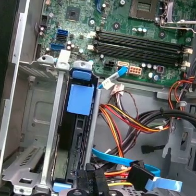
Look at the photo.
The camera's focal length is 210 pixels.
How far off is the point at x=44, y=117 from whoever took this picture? approx. 13.4 inches
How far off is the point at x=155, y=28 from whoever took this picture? approx. 13.7 inches
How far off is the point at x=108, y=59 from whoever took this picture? approx. 13.2 inches
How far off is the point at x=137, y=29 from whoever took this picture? approx. 13.4 inches
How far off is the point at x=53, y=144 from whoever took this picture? approx. 7.6 inches
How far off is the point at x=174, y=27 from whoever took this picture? approx. 13.3 inches
